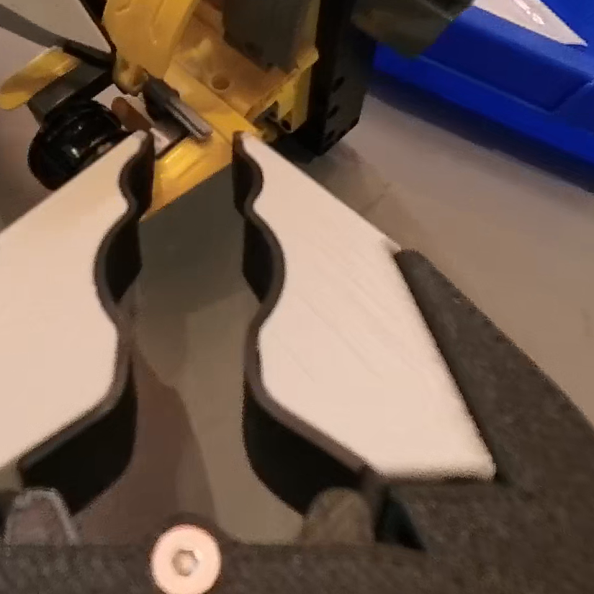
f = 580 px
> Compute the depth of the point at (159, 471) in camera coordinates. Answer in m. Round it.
0.16 meters
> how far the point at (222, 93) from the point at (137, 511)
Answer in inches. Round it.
4 inches
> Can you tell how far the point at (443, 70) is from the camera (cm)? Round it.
26 centimeters
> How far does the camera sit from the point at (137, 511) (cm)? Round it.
16 centimeters
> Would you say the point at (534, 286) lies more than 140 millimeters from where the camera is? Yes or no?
Yes
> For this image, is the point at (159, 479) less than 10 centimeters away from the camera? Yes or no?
No
